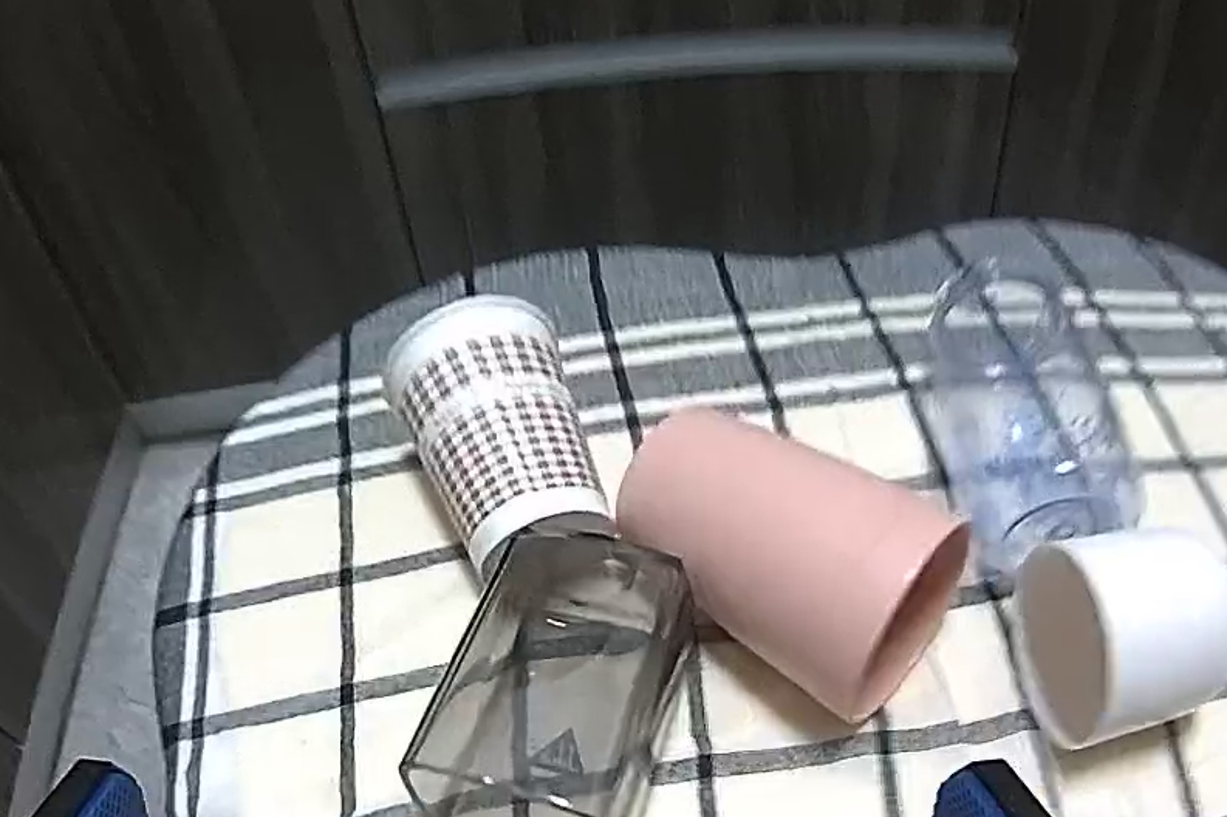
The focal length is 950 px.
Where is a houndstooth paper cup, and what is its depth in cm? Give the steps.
Position in the image: (477, 389)
Opposite edges: (420, 454), (573, 400)
Size in the image = √((573 - 420)² + (454 - 400)²) = 162 px
True size ≈ 5.9 cm
Distance = focal length · true size / size in the image = 950 · 5.9 / 162 = 34.6 cm
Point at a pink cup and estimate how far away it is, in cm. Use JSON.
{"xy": [830, 570], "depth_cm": 27.2}
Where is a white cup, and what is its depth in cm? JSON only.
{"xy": [1131, 619], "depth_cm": 24.4}
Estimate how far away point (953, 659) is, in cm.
31.5
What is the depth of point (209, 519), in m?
0.401
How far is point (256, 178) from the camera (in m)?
0.844
